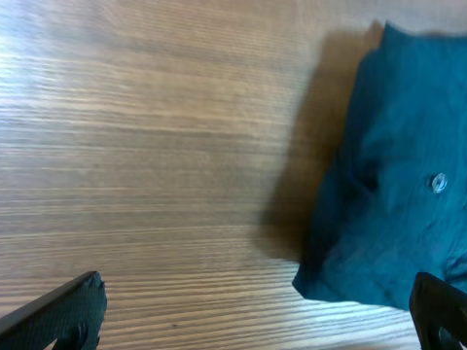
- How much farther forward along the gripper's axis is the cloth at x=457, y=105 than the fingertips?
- roughly 7.0 inches
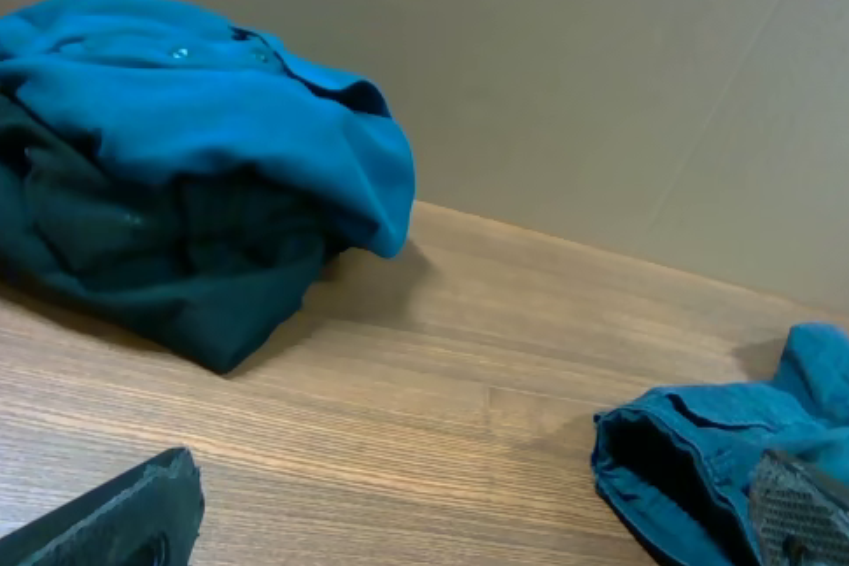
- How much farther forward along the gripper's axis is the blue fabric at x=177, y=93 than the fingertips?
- roughly 10.2 inches
